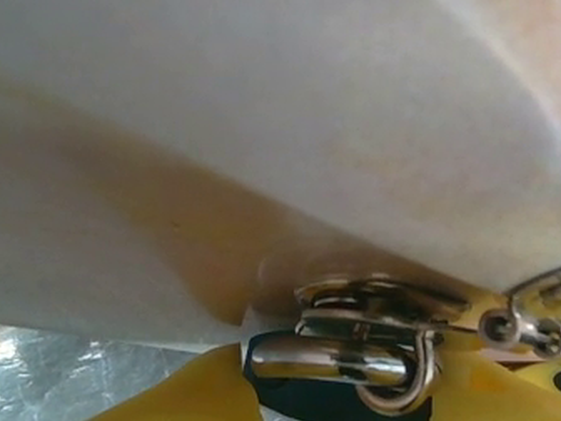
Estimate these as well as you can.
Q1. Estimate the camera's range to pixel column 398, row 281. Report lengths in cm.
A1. about 7.3 centimeters

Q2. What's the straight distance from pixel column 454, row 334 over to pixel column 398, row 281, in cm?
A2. about 1.3 centimeters

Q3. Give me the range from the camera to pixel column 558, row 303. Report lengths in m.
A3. about 0.070 meters

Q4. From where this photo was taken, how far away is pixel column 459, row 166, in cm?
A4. about 5.2 centimeters

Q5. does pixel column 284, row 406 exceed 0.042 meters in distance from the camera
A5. yes

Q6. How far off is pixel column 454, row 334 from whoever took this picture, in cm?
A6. about 8.0 centimeters

